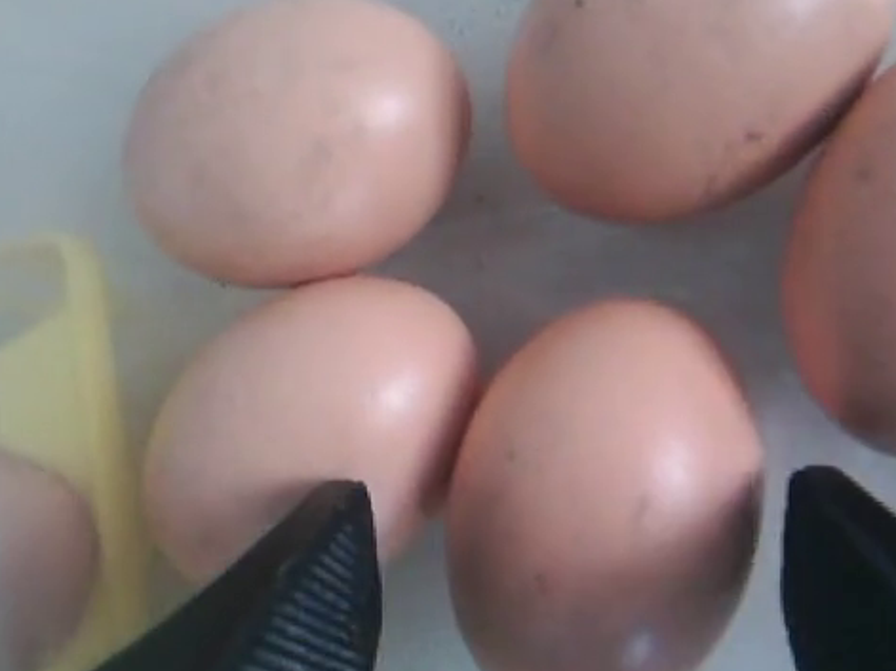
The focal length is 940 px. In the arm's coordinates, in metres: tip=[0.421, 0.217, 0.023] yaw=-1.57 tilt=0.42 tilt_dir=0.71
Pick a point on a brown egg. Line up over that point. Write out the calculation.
Brown egg: at (603, 504)
Spot straight below the gripper: (578, 545)
Offset right in the image ≈ 0.005 m
Offset up in the image ≈ 0.008 m
Image right, in the arm's axes = (cos(yaw), sin(yaw)) = (cos(-1.57), sin(-1.57)) = (0.001, -1.000)
Image up, in the arm's axes = (-sin(yaw), cos(yaw)) = (1.000, 0.001)
Move = offset right · image right + offset up · image up = 0.005 · (0.001, -1.000) + 0.008 · (1.000, 0.001) = (0.008, -0.005) m
Target = tip + move = (0.421, 0.217) + (0.008, -0.005) = (0.429, 0.212) m
Distance to move = √(0.008² + (-0.005)²) = 0.009 m
Lined up already (within 0.02 m)? 0.009 < 0.02, so yes
